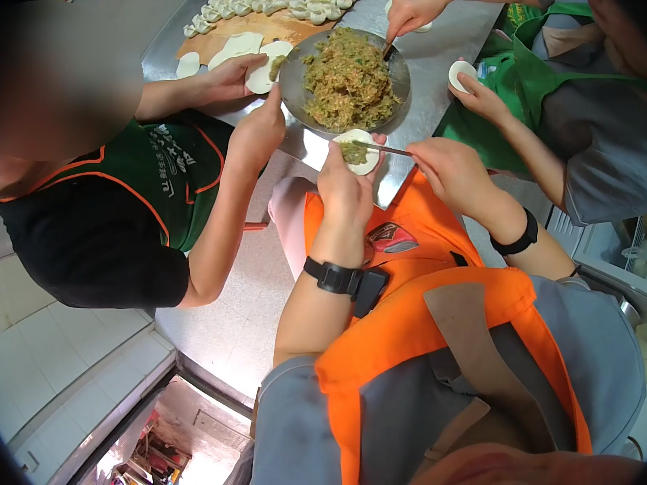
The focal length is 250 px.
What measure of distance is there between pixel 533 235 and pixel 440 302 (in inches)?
6.94

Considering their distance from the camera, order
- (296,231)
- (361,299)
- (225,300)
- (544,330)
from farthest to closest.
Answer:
1. (225,300)
2. (296,231)
3. (361,299)
4. (544,330)

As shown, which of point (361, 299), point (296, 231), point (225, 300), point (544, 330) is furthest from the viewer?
point (225, 300)

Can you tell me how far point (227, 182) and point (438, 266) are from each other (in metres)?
0.35

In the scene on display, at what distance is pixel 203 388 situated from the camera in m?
1.35

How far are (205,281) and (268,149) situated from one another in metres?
0.23

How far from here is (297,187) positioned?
55.0 cm

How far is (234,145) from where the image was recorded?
0.32 m

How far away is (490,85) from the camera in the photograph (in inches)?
15.02

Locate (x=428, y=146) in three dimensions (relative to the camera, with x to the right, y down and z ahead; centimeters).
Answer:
(12.7, -11.9, 26.7)

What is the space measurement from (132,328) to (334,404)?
1.59 m

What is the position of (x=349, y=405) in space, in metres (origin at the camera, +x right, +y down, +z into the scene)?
(0.021, 0.137, 0.175)

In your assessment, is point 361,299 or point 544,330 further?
point 361,299

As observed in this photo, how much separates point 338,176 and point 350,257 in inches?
4.14

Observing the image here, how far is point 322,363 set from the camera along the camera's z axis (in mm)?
229

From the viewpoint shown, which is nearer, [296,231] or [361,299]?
[361,299]

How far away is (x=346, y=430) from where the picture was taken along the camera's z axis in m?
0.16

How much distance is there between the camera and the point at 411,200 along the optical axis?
498 mm

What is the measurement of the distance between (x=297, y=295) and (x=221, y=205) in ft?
0.55

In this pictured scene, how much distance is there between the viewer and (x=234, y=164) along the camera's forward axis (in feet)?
1.05

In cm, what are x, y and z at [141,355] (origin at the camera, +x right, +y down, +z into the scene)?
(-109.6, 66.1, 107.2)

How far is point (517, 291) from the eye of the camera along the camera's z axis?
0.18m
